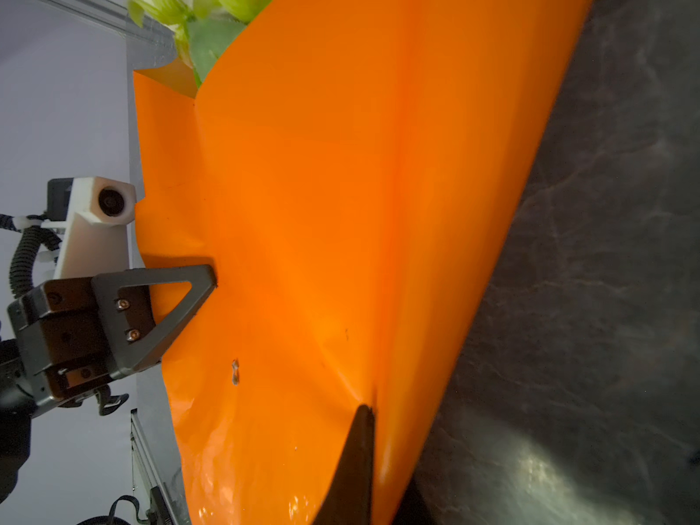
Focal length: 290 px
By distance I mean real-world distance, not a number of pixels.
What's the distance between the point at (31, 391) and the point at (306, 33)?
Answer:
approx. 241 millimeters
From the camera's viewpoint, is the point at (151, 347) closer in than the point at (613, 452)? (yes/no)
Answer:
no
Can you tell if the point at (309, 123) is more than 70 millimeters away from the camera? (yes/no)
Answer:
yes
